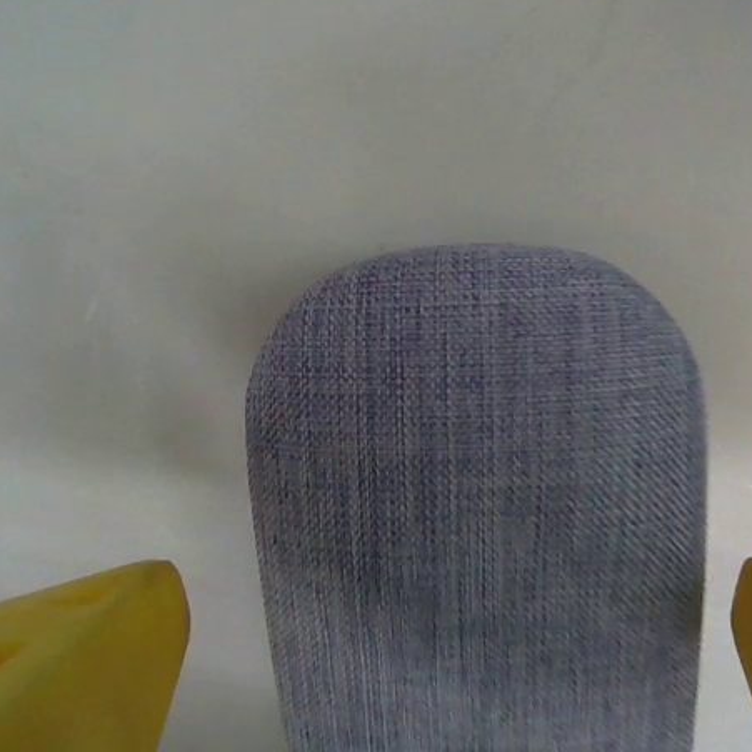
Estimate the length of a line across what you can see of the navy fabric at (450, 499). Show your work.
True span ≈ 6.2 cm
Edges: (252, 499), (704, 499)
Apparent span = 704 − 252 = 452 px
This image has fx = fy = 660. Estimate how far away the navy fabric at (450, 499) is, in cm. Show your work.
Depth = focal length × true span / apparent span = 660 × 6.2 / 452 = 9.1 cm
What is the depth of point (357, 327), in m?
0.083
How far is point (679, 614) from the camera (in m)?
0.092
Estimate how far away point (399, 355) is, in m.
0.083
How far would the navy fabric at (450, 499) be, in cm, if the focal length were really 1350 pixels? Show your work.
Depth = focal length × true span / apparent span = 1350 × 6.2 / 452 = 18.5 cm
